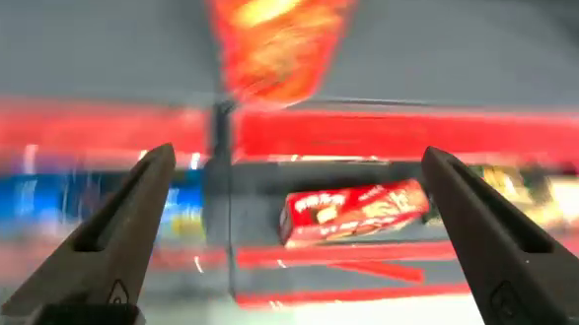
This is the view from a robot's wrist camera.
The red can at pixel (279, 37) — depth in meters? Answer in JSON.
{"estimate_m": 0.179}

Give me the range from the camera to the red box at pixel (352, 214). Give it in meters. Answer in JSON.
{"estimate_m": 0.509}

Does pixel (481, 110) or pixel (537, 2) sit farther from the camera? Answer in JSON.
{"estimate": "pixel (537, 2)"}

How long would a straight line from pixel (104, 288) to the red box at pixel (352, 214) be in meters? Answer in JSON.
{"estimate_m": 0.465}

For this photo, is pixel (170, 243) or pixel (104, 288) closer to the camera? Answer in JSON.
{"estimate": "pixel (104, 288)"}

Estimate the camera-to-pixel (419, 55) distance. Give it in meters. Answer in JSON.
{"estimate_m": 0.268}

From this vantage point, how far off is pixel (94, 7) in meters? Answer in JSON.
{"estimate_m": 0.251}

